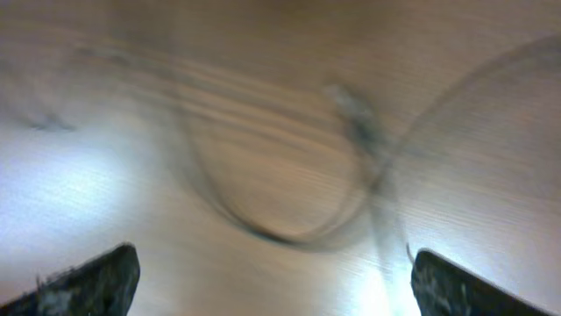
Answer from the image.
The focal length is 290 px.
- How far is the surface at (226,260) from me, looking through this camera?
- about 22.8 cm
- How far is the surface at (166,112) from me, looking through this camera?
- about 21.5 cm
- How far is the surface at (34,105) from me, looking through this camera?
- about 23.6 cm
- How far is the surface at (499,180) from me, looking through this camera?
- about 18.1 cm
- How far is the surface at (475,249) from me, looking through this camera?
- about 19.1 cm
